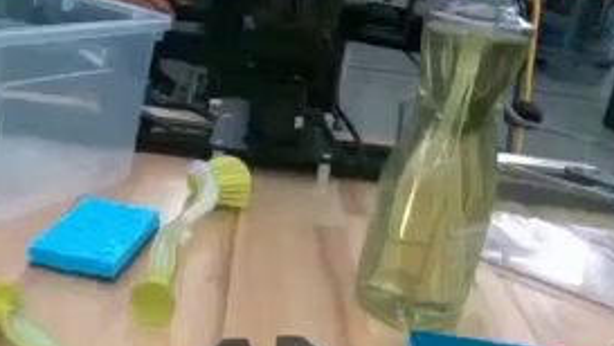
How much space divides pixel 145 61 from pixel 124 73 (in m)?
0.024

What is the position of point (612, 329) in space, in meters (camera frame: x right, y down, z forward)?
(0.211, 0.111, 0.537)

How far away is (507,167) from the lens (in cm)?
84.6

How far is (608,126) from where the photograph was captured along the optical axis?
5325 mm

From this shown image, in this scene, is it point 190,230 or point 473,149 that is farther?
point 190,230

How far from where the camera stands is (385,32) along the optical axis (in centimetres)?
61.3

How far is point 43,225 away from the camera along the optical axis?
1.763 ft

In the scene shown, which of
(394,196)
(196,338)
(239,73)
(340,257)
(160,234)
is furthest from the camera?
(239,73)

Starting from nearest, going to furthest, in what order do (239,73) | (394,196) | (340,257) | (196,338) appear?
(196,338)
(394,196)
(340,257)
(239,73)

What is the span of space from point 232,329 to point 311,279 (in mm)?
99

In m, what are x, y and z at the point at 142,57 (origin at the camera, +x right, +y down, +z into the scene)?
(-0.137, -0.095, 0.599)

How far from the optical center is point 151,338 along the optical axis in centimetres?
42.0

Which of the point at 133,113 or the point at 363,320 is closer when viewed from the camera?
the point at 363,320

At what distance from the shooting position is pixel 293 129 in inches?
29.69

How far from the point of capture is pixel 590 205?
793 millimetres

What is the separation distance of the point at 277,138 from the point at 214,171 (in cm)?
14.0

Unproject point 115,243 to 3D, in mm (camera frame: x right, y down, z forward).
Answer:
(-135, 49, 498)

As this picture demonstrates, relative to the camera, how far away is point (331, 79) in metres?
0.773

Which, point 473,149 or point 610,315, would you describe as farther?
point 610,315

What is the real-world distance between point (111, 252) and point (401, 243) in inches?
7.60

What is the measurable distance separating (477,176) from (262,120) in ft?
1.067

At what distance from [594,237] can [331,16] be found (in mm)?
338

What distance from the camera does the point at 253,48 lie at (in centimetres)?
71.8
